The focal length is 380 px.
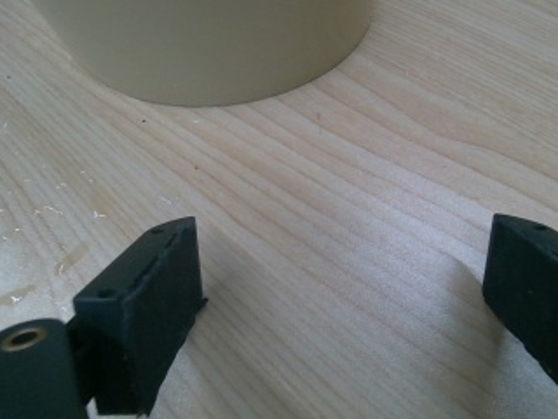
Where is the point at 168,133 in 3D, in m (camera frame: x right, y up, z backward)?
(-0.037, 0.026, -0.132)

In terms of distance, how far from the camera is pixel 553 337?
0.065 meters

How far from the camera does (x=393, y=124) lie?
128mm

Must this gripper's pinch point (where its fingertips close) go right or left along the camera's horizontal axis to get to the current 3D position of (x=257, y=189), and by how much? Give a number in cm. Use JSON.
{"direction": "left", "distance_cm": 2.5}

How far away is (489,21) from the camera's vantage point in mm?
152

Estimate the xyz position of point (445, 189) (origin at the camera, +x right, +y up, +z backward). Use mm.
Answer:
(52, 6, -114)

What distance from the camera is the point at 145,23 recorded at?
0.358ft

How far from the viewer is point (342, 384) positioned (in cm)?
9.0

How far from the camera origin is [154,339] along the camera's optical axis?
68 mm

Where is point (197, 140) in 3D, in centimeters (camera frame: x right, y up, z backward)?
(-2.7, 2.3, -13.0)

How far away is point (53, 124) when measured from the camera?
13.8cm

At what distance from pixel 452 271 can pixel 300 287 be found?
0.139ft

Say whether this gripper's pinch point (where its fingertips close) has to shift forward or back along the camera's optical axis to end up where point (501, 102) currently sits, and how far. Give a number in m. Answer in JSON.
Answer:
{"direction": "forward", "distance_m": 0.019}

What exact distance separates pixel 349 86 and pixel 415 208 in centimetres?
5.5

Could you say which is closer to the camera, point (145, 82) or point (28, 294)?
point (28, 294)

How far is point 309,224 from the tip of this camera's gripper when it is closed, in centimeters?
1.0

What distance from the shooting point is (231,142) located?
0.129m

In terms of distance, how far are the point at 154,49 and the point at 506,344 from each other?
0.128m

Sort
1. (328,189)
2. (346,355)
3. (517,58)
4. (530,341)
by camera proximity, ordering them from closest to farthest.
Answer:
(530,341) → (346,355) → (328,189) → (517,58)

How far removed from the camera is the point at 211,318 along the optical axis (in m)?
0.100

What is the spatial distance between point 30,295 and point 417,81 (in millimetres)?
142

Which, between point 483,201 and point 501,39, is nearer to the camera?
point 483,201

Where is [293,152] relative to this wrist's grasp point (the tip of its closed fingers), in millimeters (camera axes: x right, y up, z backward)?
(-13, 27, -14)

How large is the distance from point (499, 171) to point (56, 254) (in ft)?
0.447

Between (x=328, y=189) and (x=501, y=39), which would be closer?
(x=328, y=189)

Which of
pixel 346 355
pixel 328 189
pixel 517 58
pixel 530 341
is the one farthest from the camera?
pixel 517 58

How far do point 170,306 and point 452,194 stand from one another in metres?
0.087
